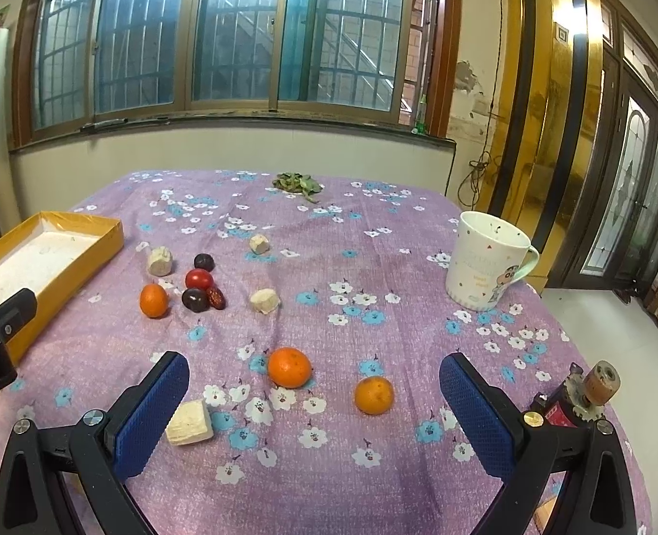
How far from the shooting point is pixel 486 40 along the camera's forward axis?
0.999m

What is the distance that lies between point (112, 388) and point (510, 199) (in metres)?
1.549

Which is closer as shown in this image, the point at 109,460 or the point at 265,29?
the point at 109,460

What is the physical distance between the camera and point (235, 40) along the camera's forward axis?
44.53 inches

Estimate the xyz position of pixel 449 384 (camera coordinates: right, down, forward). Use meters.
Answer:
(0.046, 0.044, 0.100)

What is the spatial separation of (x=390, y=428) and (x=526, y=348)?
0.212m

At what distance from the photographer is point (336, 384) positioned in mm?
242

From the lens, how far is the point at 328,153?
132.2cm

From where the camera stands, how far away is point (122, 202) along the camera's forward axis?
1.682 feet

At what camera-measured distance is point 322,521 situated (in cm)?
13.9

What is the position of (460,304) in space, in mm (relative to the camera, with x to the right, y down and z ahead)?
(170, 47, 358)

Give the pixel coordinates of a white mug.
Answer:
(485,258)

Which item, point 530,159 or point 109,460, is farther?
point 530,159

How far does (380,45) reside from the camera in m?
1.225

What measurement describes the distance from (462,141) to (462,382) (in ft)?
5.048

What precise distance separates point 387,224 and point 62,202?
6.236 ft

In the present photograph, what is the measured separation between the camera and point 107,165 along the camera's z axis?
1.208 meters

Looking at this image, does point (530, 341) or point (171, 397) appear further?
point (530, 341)
